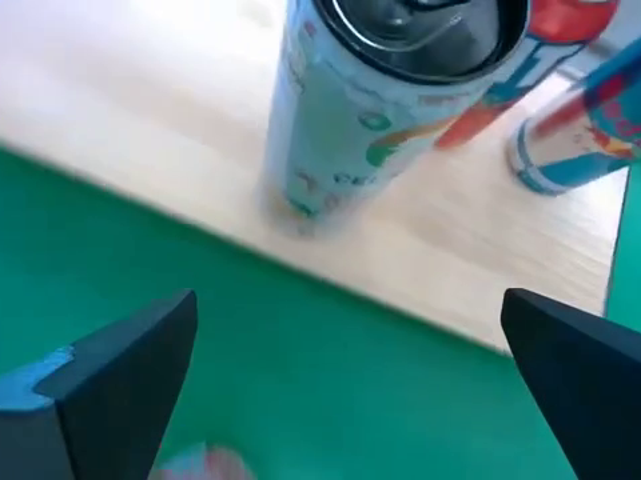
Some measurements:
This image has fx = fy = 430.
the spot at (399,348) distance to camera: 28.4 cm.
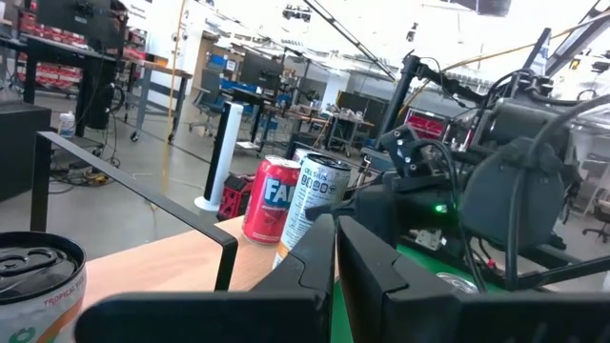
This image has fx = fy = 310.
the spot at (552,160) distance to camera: 20.9 cm.
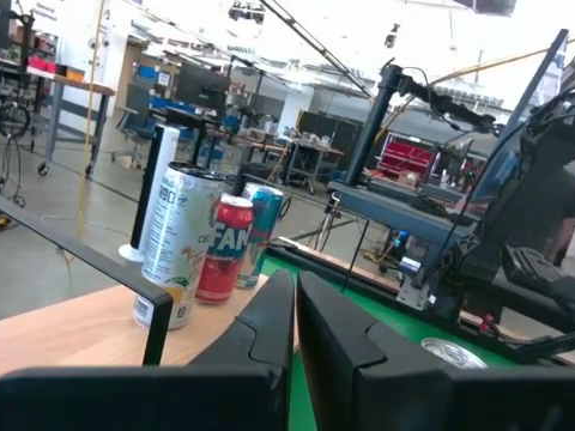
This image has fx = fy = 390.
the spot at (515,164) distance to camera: 64.4 cm.
